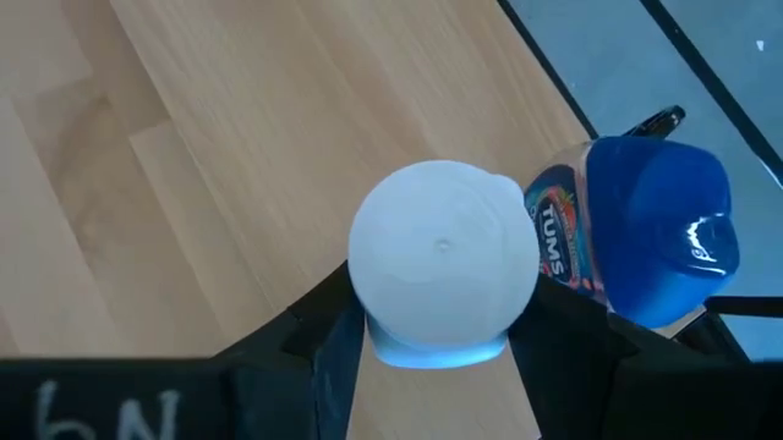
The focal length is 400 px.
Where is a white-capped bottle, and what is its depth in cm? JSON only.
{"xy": [443, 259], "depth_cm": 7.8}
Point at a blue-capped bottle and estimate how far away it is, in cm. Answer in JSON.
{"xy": [638, 232], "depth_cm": 12.2}
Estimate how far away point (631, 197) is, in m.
0.123
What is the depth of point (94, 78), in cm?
23.2
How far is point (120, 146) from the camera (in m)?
0.224
